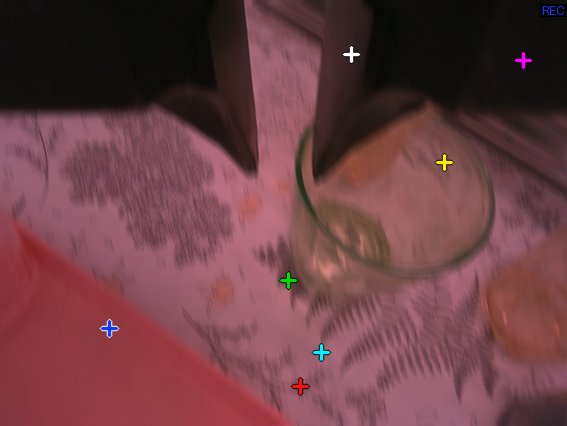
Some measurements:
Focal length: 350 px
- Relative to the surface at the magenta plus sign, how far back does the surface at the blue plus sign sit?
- roughly 14.9 centimetres
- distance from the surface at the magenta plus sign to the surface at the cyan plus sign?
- roughly 18.5 centimetres
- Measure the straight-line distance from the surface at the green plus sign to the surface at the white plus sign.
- roughly 15.8 centimetres
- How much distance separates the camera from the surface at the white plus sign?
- roughly 6.8 centimetres
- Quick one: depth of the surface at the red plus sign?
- roughly 18.4 centimetres
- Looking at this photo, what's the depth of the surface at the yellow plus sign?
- roughly 16.1 centimetres
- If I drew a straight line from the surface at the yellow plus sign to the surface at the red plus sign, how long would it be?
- roughly 13.4 centimetres
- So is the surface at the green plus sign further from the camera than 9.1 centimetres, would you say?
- yes
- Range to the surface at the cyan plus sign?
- roughly 19.3 centimetres
